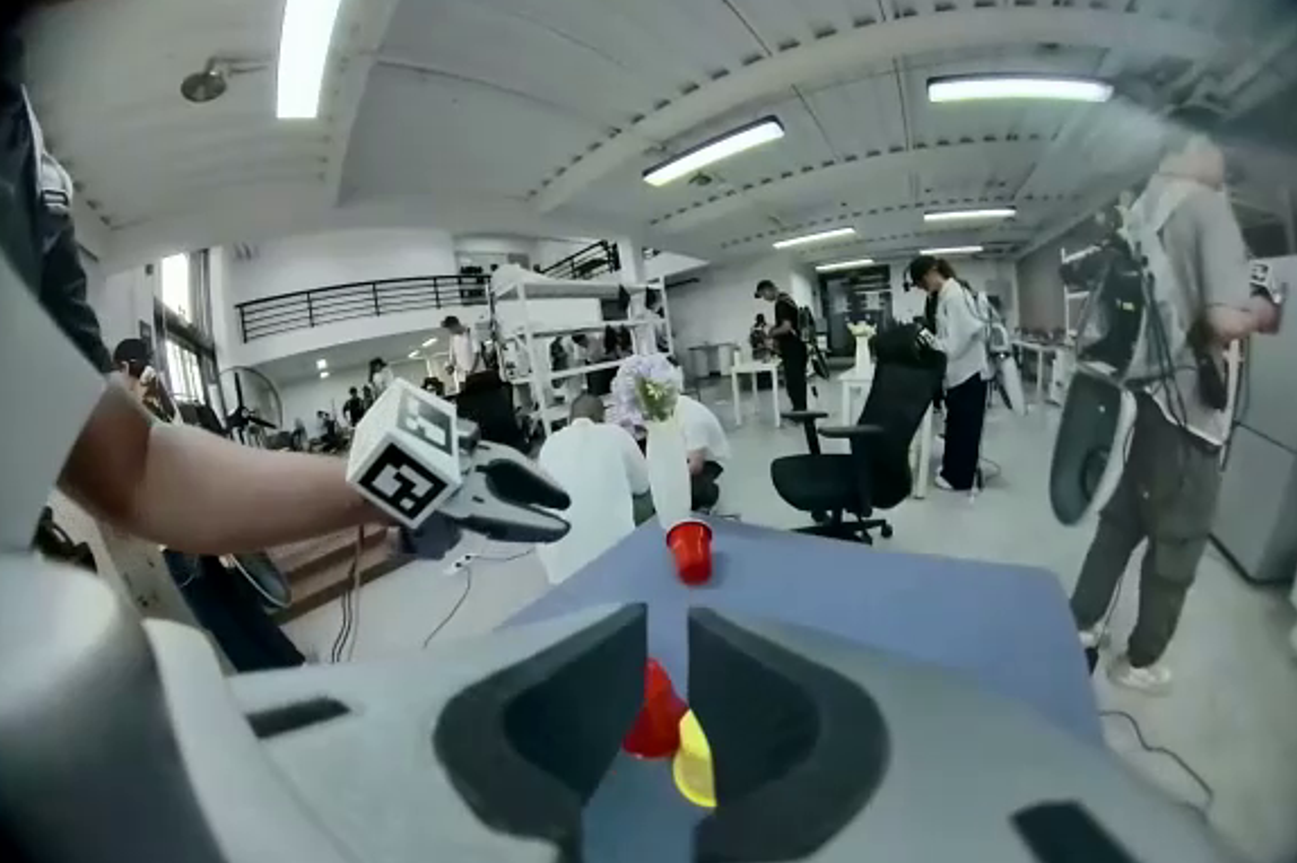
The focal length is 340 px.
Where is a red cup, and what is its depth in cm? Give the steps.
Pixel: (685, 538)
Opposite edges: (689, 520), (689, 583)
Size in the image = 583 - 520 = 63 px
Physical size ≈ 9.4 cm
Depth = focal length * physical size / size in the image = 340 * 9.4 / 63 = 50.7 cm
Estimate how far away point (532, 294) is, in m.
2.917
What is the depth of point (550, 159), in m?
2.348
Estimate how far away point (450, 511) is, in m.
0.239
